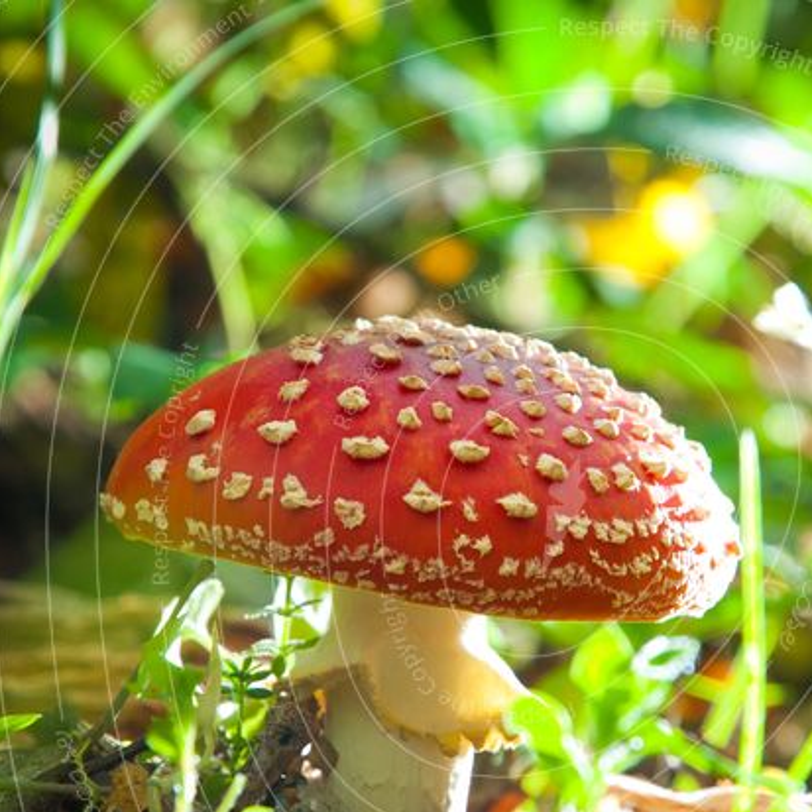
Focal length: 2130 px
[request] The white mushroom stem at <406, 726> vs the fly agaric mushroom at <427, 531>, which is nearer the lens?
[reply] fly agaric mushroom
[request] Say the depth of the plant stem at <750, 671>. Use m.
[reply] 0.303
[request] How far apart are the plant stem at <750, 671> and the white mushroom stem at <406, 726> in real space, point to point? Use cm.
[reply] 5.8
